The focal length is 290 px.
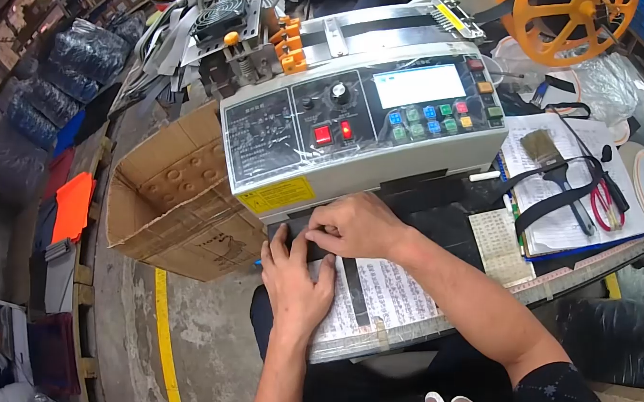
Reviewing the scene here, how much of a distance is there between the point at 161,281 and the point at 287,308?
49.55 inches

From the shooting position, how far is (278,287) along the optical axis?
1.328ft

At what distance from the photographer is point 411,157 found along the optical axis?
426 mm

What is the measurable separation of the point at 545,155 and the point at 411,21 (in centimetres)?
33.8

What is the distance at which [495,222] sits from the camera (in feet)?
1.369

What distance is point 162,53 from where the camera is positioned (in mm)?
596

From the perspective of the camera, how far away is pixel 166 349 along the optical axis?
116.7 centimetres

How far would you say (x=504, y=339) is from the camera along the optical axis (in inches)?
11.24

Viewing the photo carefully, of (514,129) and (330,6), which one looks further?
(330,6)

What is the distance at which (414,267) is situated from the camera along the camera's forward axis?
1.200 ft

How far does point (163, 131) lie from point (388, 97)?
0.575 m

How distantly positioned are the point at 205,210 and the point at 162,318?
1.021 m

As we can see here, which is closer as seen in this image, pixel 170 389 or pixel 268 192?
pixel 268 192

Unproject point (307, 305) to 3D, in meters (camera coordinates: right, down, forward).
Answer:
(-0.021, 0.140, 0.378)

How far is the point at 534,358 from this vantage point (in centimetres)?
24.8

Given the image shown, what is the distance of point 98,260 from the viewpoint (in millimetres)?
1559

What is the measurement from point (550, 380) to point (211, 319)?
1.284 metres

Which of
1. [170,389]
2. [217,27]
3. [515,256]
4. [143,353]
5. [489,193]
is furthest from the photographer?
[143,353]

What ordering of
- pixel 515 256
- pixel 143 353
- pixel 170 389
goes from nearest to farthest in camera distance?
pixel 515 256
pixel 170 389
pixel 143 353

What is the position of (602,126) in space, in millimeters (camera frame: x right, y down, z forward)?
(621, -206, 423)

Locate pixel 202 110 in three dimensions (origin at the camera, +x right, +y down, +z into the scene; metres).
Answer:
(-0.304, -0.232, 0.672)

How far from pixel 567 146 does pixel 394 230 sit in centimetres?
39.4

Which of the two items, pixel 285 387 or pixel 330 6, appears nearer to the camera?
pixel 285 387
